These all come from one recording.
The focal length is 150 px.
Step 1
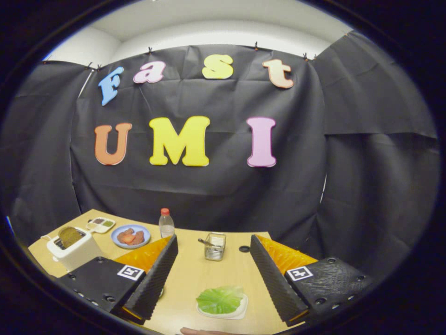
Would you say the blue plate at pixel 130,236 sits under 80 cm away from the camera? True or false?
True

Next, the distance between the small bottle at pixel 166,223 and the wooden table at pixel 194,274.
25.0 cm

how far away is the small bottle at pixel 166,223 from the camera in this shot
49.3 cm

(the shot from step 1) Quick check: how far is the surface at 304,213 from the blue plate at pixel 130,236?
98.0 cm

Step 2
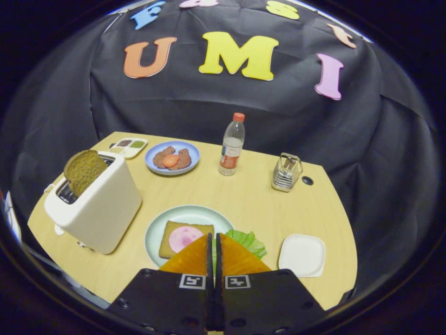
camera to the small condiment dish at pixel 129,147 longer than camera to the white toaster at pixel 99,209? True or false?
True

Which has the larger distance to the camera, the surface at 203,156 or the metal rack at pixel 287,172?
The surface at 203,156

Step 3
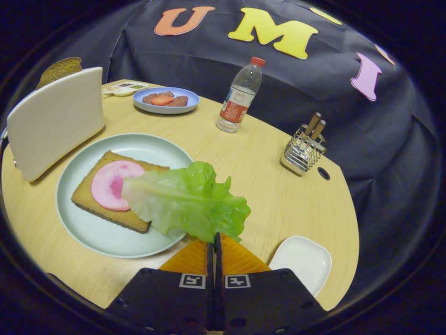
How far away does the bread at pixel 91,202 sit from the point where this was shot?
11.1 cm

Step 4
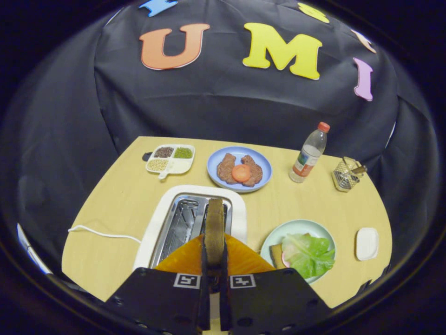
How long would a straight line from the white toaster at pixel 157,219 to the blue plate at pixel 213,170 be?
29.7 cm

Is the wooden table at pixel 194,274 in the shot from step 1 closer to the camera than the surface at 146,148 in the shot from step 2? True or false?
True

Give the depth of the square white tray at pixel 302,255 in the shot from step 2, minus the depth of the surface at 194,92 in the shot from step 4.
-29.2 cm

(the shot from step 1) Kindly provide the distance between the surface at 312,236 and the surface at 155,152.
116.6 cm

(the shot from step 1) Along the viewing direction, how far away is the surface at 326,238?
61.9 cm

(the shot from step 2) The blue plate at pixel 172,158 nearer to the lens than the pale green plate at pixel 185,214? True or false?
False

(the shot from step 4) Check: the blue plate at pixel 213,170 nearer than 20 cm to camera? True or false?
False

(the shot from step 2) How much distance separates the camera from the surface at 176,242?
25.5 cm

